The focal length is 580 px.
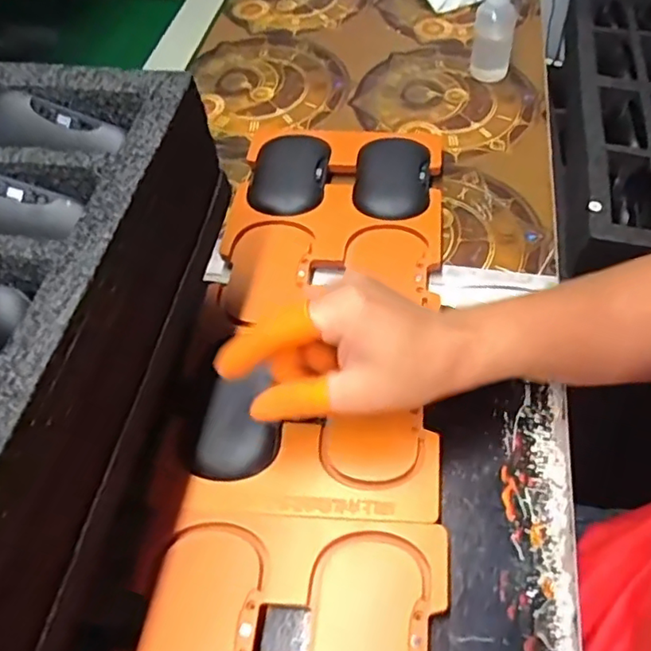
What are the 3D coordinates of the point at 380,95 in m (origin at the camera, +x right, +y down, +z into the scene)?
(0.053, -0.213, 0.519)

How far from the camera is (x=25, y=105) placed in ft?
0.951

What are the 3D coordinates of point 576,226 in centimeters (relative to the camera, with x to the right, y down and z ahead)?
(26.2, -10.3, 57.1)

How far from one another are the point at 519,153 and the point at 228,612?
1.253 ft

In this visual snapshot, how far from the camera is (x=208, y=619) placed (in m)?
0.293

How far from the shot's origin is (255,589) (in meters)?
0.299

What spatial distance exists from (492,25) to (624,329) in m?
0.316

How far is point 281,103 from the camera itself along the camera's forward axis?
0.526m

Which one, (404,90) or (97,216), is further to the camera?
(404,90)

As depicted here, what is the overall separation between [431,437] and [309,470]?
6.9cm

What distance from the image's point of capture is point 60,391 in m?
0.211

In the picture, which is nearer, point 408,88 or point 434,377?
point 434,377

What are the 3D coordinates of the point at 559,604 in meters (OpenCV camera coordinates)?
(0.118, 0.139, 0.292)

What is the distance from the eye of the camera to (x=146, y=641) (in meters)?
0.291

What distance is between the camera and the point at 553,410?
0.345 metres

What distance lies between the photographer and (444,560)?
11.56 inches

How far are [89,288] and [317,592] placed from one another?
17.9cm

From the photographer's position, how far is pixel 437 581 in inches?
11.39

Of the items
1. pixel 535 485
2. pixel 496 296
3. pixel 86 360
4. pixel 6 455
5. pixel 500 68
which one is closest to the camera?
pixel 6 455

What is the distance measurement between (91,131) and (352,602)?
0.849 ft

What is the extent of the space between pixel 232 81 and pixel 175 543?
16.36 inches

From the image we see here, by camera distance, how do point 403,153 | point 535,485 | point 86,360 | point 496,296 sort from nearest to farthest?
point 86,360
point 535,485
point 496,296
point 403,153
